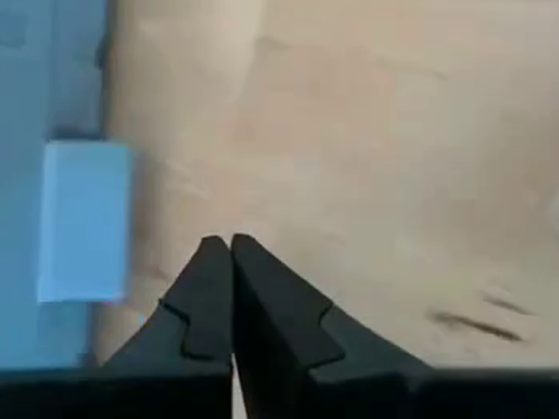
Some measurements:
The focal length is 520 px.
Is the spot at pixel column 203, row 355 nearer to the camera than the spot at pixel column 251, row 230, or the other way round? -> the spot at pixel column 203, row 355
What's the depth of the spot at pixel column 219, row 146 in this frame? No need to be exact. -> 132 millimeters
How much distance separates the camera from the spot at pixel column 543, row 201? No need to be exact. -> 103 millimeters
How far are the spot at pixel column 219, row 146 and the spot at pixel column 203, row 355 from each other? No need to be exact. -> 79 millimeters
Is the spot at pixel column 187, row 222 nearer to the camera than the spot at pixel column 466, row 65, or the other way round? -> the spot at pixel column 466, row 65
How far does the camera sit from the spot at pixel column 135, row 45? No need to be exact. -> 142 millimeters
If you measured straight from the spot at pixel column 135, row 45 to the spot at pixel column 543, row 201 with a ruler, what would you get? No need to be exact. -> 106 millimeters
